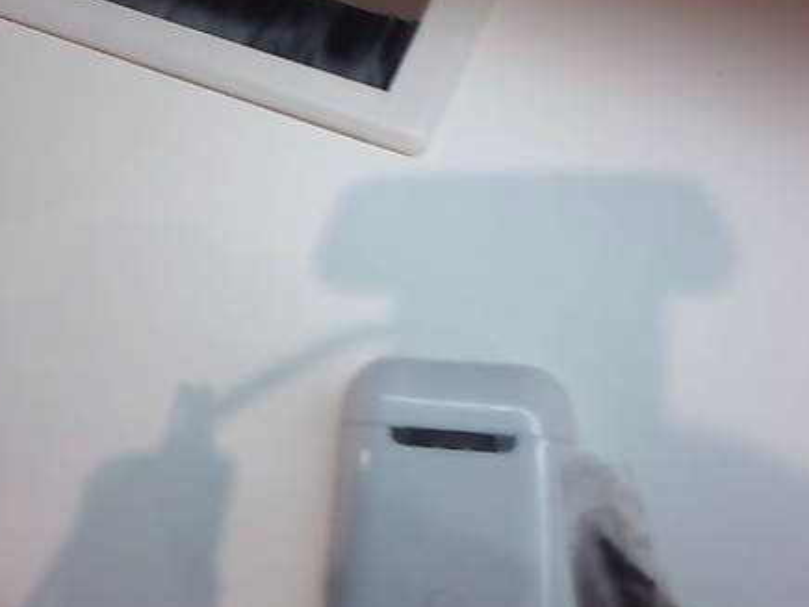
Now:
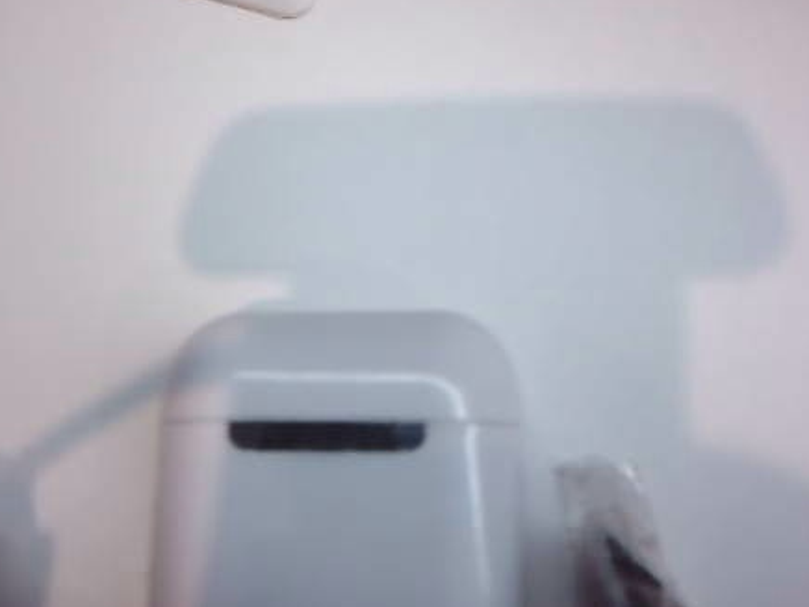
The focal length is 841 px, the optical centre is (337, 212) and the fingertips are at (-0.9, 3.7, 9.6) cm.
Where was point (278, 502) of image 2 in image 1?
[422, 480]
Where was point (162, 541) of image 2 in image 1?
[343, 503]
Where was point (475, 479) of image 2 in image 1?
[544, 476]
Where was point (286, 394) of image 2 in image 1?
[427, 411]
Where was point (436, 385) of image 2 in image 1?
[522, 412]
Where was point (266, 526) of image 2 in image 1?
[414, 495]
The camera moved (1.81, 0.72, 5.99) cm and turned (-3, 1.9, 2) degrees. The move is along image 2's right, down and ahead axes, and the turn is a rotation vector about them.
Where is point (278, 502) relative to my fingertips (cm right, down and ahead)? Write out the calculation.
Match in image 1: (422, 480)
Lens distortion: small
Corrected for the turn = (422, 480) rotated by (3, -1.9, -2) degrees = (401, 429)
Disparity in x = 401 - 278 = 123 px
Pixels from centre = 401 - 337 = 64 px
Depth = (focal length * move right - pixels from centre * move ahead) / disparity = (841 * 1.81 - 64 * 5.99) / 123 = (1522.21 - 383.36) / 123 = 1138.85 / 123 = 9.3 cm
Right of the camera = (x - centre x) * depth / focal length = (278 - 337) * 9.3 / 841 = -0.7 cm
Down from the camera = (y - centre y) * depth / focal length = (502 - 212) * 9.3 / 841 = 3.2 cm
Offset = (right, down, depth) - fingertips = (-0.7, 3.2, 9.3) - (-0.9, 3.7, 9.6) = (0.2, -0.5, -0.3) cm
Between the fingers? yes
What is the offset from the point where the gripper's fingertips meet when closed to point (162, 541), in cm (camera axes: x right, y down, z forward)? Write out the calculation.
Match in image 1: (343, 503)
Lens distortion: small
Corrected for the turn = (343, 503) rotated by (3, -1.9, -2) degrees = (324, 455)
Disparity in x = 324 - 162 = 162 px
Pixels from centre = 324 - 337 = -13 px
Depth = (focal length * move right - pixels from centre * move ahead) / disparity = (841 * 1.81 - (-13) * 5.99) / 162 = (1522.21 - (-77.87)) / 162 = 1600.08 / 162 = 9.9 cm
Right of the camera = (x - centre x) * depth / focal length = (162 - 337) * 9.9 / 841 = -2.1 cm
Down from the camera = (y - centre y) * depth / focal length = (541 - 212) * 9.9 / 841 = 3.9 cm
Offset = (right, down, depth) - fingertips = (-2.1, 3.9, 9.9) - (-0.9, 3.7, 9.6) = (-1.2, 0.2, 0.3) cm
Between the fingers? yes
